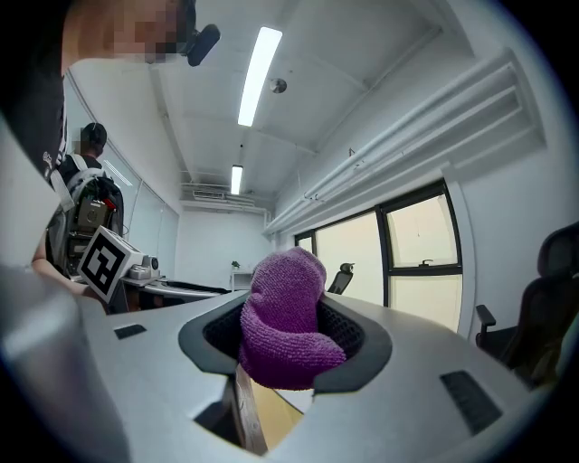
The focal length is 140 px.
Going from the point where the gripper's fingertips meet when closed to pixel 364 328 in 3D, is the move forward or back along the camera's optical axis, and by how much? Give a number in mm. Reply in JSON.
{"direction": "back", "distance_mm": 55}

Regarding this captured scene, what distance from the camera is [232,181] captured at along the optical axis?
2859mm

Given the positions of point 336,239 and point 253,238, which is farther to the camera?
point 253,238

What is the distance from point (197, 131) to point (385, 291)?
13.176ft

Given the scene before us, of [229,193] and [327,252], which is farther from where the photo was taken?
[229,193]

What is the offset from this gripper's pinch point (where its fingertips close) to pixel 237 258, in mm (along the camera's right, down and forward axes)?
(-1513, 977, 4120)

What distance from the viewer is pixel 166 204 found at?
273.7cm

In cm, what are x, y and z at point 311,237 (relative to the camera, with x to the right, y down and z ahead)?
(63.6, 26.4, 320.0)

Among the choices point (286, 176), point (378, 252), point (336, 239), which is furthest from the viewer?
point (286, 176)

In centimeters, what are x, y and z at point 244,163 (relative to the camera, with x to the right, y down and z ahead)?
(-94.7, -149.5, 302.3)

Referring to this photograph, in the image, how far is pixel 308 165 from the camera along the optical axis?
2740mm

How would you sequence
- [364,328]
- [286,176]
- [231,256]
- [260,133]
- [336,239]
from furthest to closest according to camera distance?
[231,256] → [286,176] → [336,239] → [260,133] → [364,328]

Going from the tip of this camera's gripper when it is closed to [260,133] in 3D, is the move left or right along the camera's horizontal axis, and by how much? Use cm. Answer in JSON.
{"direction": "left", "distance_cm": 41.8}

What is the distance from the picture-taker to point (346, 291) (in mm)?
2124

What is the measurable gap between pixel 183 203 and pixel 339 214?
4.266 meters

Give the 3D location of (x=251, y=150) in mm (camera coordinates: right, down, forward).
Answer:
(-713, -1606, 2656)

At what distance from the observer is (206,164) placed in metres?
2.963

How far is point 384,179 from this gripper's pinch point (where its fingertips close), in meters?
1.801

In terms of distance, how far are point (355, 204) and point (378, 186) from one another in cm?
40.0

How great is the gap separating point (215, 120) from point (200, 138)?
62.1 cm

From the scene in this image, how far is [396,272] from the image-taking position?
1.357m

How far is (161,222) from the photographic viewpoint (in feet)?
8.541

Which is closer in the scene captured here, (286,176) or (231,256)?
(286,176)

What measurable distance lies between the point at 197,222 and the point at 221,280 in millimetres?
2015

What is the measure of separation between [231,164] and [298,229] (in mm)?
2282

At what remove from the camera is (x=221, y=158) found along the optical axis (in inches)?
112.02

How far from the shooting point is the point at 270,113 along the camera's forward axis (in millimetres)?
1826
